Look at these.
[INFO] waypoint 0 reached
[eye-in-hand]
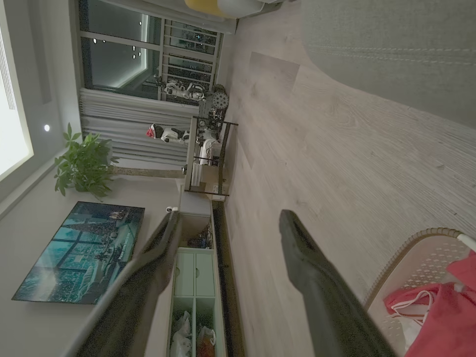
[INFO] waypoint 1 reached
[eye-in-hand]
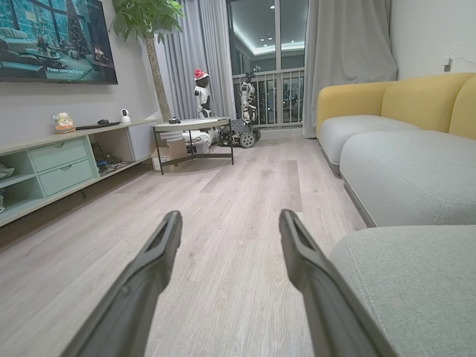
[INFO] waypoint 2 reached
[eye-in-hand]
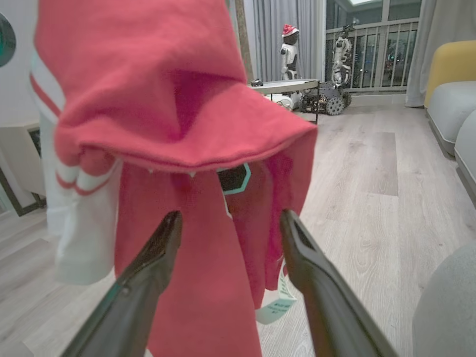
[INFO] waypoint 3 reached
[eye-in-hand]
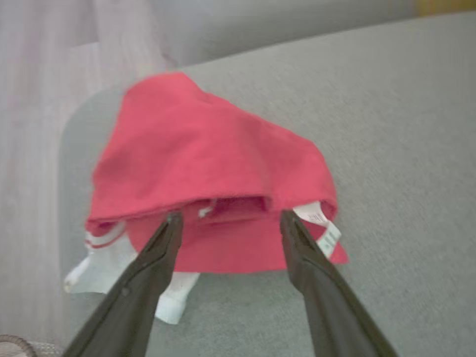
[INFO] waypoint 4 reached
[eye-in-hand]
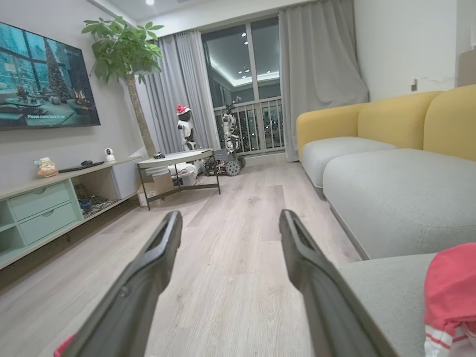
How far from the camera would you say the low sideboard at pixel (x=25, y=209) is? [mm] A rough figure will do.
1377 mm
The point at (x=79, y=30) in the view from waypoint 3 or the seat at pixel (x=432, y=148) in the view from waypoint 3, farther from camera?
the point at (x=79, y=30) in the view from waypoint 3
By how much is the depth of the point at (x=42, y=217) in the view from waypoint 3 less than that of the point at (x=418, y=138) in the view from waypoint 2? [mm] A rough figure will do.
1256 mm
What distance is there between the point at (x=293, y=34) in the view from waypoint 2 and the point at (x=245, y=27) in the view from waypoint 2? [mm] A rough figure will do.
746 mm
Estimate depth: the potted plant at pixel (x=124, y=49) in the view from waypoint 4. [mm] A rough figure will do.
2643 mm
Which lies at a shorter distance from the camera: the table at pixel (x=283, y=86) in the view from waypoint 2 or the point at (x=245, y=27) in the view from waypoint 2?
the table at pixel (x=283, y=86) in the view from waypoint 2
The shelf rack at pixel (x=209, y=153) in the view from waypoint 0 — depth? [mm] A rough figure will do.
2978 mm
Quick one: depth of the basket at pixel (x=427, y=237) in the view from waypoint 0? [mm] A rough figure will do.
379 mm
